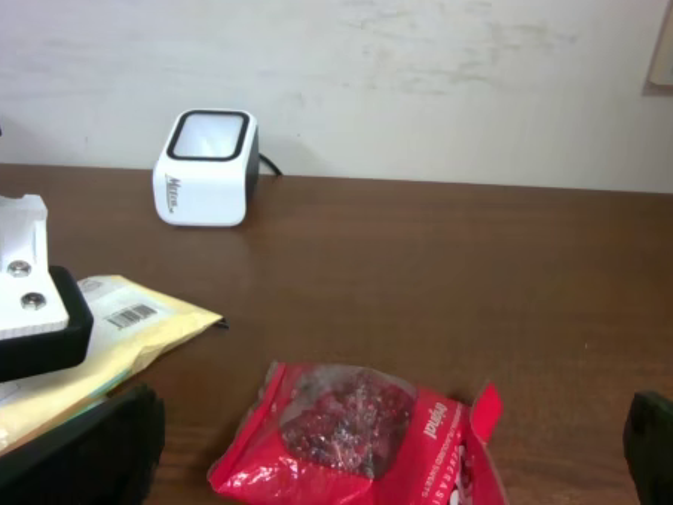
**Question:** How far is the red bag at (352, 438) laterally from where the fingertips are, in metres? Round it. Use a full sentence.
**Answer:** The arm's lateral step to align the jaws with the red bag at (352, 438) is 0.02 m to the left.

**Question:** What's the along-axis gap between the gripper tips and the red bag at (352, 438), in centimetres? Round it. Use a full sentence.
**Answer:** Projected onto the approach axis, the distance from the fingertips to the red bag at (352, 438) comes to 11 cm.

